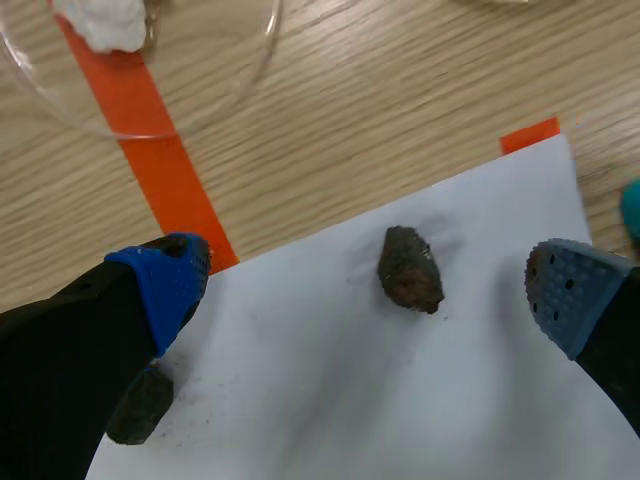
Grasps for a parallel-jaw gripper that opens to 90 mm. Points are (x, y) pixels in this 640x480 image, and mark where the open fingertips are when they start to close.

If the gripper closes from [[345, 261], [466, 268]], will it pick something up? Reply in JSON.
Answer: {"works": true}

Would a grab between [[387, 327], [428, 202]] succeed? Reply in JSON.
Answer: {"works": true}

